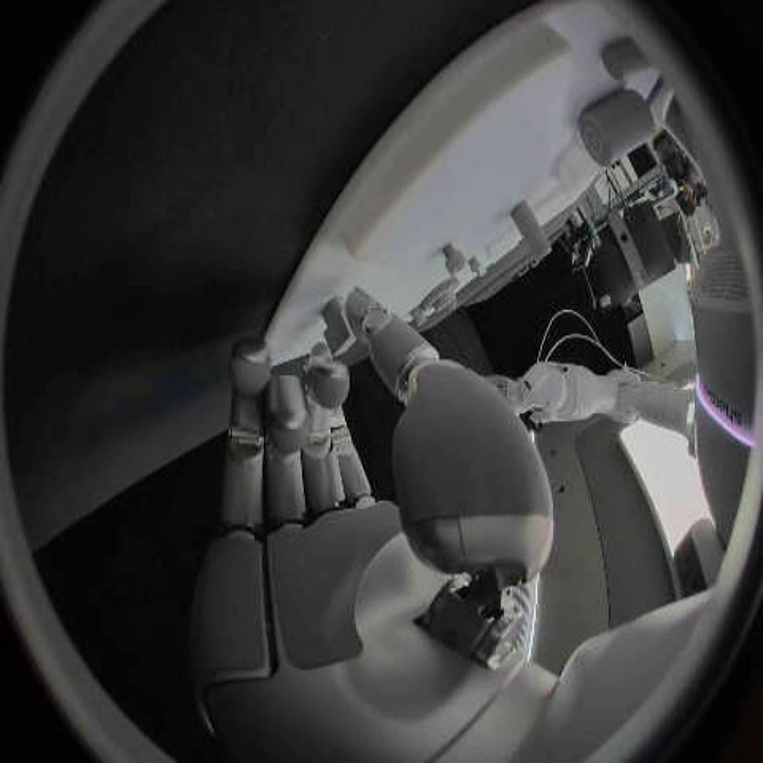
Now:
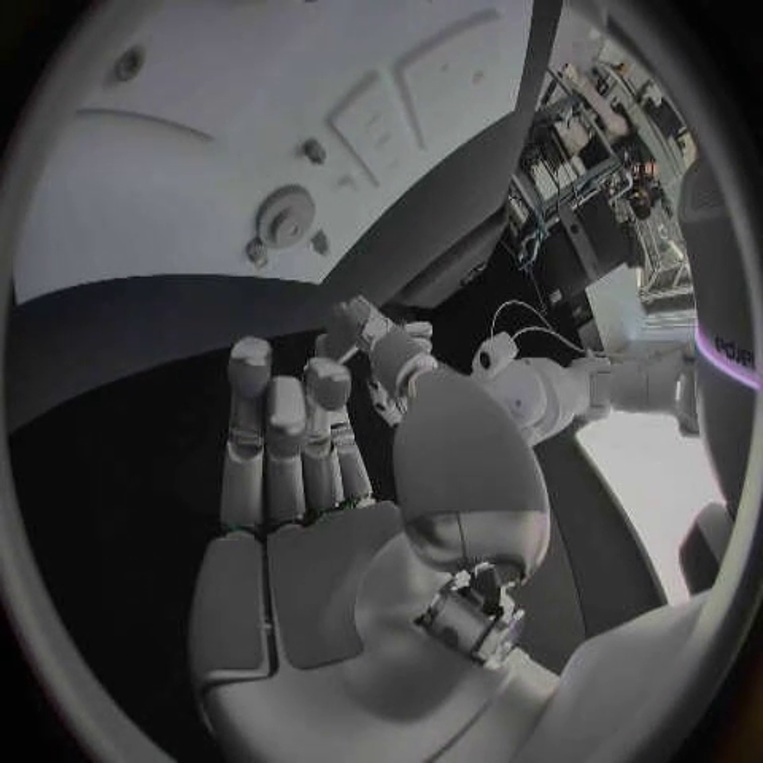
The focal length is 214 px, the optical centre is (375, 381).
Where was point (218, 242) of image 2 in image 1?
[400, 315]
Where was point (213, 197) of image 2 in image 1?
[414, 296]
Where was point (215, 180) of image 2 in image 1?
[421, 288]
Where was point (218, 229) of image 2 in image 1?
[404, 309]
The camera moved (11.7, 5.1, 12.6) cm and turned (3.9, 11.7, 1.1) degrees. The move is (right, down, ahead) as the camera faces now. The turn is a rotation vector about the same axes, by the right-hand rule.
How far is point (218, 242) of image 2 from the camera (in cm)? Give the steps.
Match in image 1: (400, 315)
Lens distortion: too large to triangulate
Depth ~ 14.7 cm
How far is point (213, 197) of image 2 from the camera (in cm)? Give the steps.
Match in image 1: (414, 296)
Lens distortion: too large to triangulate
Depth ~ 11.1 cm
